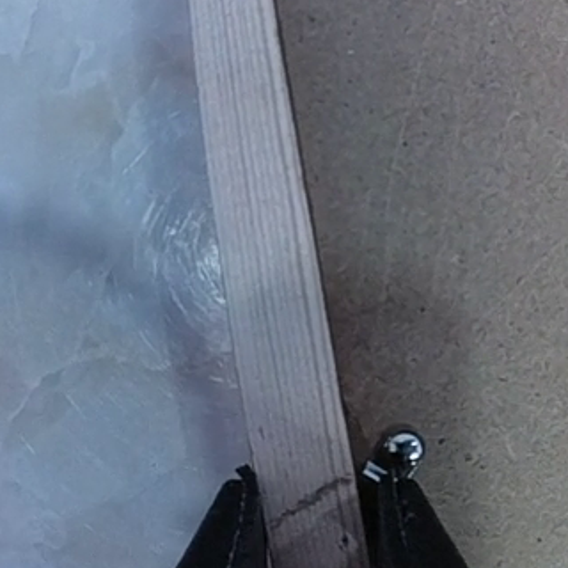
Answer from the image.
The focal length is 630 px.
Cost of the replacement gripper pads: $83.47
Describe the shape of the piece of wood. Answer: Long, straight and narrow
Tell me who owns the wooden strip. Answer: The photo can't show who owns the wooden strip.
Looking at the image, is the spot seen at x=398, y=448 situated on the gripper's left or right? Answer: right
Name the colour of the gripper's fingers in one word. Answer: Black
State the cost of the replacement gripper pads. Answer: The replacement gripper pads cost $83.47.
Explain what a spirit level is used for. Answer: A spirit level is used to check whether a surface is perfectly horizontal or vertical.
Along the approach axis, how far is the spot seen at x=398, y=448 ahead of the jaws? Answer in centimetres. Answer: 1.2 centimetres
